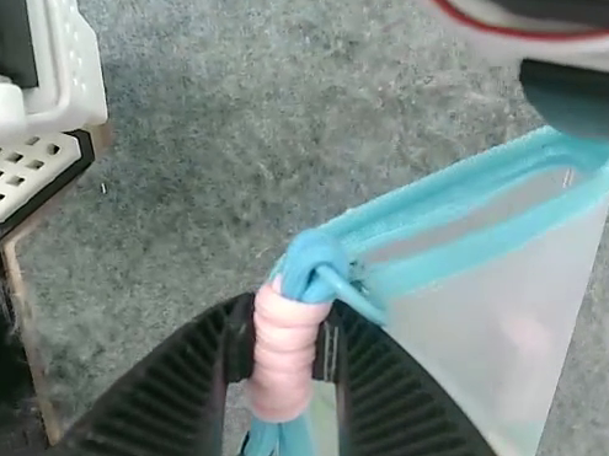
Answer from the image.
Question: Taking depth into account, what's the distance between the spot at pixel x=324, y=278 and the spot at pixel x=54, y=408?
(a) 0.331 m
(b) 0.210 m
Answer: (b)

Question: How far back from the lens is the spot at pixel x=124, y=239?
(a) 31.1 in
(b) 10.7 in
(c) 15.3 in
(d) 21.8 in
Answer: (b)

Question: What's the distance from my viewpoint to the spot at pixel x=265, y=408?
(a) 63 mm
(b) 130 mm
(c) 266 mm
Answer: (b)

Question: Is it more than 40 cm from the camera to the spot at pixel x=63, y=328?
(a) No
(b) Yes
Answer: (a)

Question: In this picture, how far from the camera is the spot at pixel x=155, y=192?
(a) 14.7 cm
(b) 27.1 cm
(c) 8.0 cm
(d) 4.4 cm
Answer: (b)

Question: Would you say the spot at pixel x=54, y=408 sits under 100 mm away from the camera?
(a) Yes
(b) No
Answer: (b)

